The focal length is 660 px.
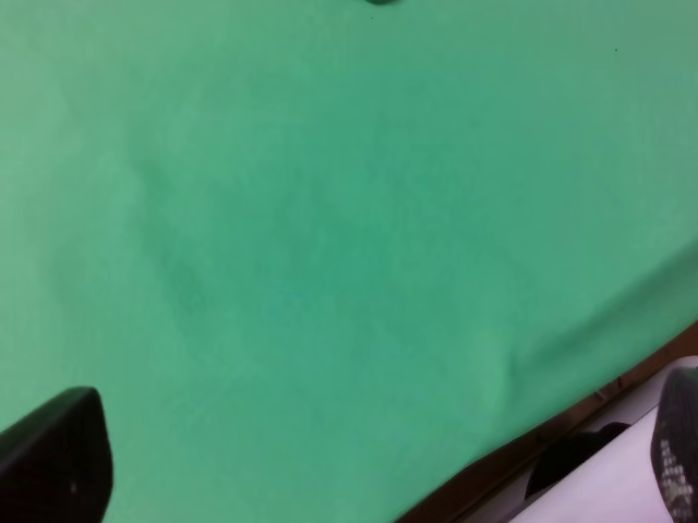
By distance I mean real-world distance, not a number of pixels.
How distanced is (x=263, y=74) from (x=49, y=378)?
21.3cm

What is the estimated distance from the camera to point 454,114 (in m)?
0.410

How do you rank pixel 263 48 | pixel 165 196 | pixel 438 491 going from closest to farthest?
pixel 438 491 < pixel 165 196 < pixel 263 48

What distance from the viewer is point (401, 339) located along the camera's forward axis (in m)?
0.352

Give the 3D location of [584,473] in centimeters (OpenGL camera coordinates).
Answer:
(11.6, -10.6, -32.8)

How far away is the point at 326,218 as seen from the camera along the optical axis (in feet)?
1.235

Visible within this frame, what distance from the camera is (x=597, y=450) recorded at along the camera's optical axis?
1.126 feet

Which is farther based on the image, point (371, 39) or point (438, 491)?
point (371, 39)

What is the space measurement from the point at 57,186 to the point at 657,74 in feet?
1.229

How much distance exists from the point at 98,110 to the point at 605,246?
0.999ft

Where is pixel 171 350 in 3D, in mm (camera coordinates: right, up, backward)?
(-90, -47, -341)

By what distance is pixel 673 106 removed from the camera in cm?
42.4

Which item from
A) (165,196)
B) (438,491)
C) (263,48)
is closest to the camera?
(438,491)

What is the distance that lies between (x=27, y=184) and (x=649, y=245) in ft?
1.155

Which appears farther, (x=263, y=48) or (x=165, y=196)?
(x=263, y=48)

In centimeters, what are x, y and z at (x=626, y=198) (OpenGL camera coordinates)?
(16.5, 3.5, -39.5)

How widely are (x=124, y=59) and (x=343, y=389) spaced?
24.1 centimetres

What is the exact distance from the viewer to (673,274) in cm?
38.0

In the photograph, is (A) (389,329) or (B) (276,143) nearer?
(A) (389,329)

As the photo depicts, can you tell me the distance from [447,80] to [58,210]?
0.798 feet

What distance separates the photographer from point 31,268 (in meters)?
0.352

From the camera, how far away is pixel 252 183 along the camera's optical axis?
1.251ft

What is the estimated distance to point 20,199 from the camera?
1.203 ft
